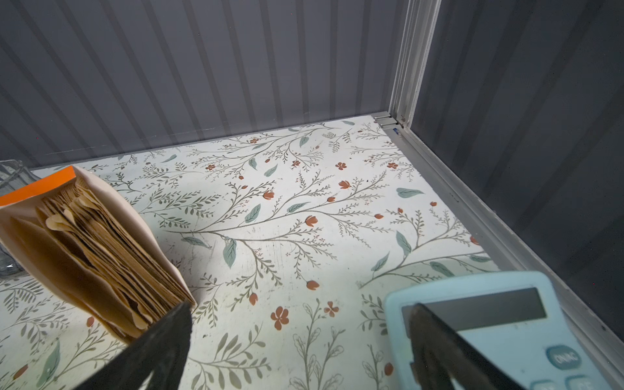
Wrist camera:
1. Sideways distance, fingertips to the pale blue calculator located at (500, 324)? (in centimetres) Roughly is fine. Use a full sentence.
The left-right offset of the pale blue calculator located at (500, 324) with respect to the end effector is 14 centimetres right.
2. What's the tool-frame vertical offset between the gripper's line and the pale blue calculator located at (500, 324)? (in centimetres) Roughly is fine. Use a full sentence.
In the wrist view, the vertical jog that puts the tool tip in line with the pale blue calculator located at (500, 324) is 5 centimetres down.
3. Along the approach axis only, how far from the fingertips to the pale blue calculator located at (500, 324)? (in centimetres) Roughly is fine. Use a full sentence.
Along the tool axis, the pale blue calculator located at (500, 324) sits beyond the tool tip by 3 centimetres.
